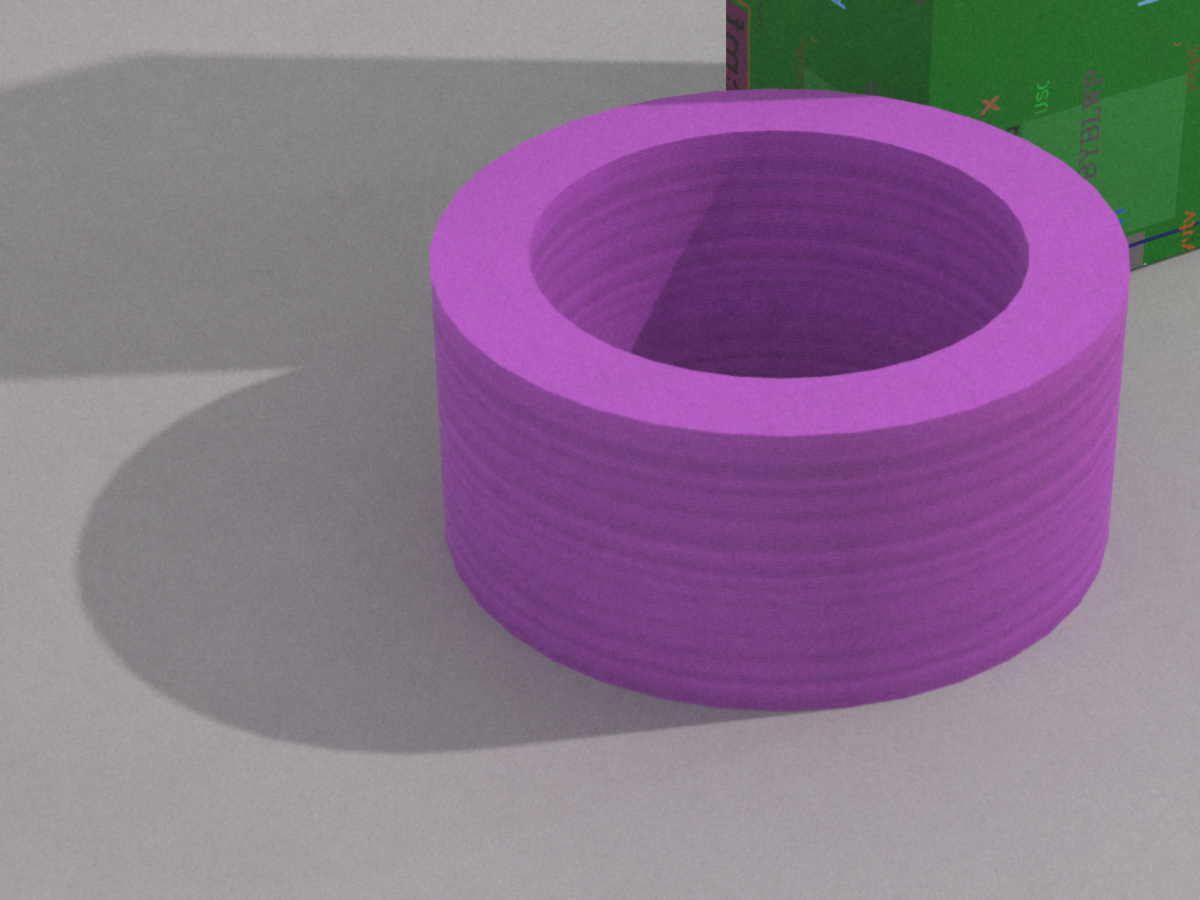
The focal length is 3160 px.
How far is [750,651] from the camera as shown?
0.46m

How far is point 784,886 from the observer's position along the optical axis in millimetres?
429

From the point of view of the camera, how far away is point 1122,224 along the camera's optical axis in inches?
21.99

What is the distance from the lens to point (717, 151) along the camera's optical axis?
0.51 metres

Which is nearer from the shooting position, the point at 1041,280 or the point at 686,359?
the point at 1041,280

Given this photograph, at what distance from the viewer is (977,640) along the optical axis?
46.4 cm

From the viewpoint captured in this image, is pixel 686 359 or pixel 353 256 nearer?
pixel 686 359

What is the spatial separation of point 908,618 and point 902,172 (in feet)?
0.28

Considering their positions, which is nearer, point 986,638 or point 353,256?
point 986,638

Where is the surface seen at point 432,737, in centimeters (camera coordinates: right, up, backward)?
(-2.4, -4.2, -45.8)

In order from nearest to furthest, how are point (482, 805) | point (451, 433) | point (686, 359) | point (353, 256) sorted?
point (482, 805) → point (451, 433) → point (686, 359) → point (353, 256)

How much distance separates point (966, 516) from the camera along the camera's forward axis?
0.45 m

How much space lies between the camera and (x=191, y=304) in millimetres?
563

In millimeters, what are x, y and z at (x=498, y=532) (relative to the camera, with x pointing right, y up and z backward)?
(-15, -12, -470)

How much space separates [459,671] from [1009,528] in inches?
3.32

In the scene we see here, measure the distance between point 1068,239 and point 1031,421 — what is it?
4.3 cm

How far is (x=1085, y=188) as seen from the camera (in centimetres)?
49.3

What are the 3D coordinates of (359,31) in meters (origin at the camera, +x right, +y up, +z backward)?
(-0.050, 0.087, -0.655)

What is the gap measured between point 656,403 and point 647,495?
0.044 ft

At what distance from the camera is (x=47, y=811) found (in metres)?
0.45

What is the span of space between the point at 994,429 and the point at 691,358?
9.7 centimetres

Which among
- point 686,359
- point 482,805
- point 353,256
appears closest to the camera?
point 482,805

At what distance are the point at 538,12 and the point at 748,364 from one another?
0.15 metres
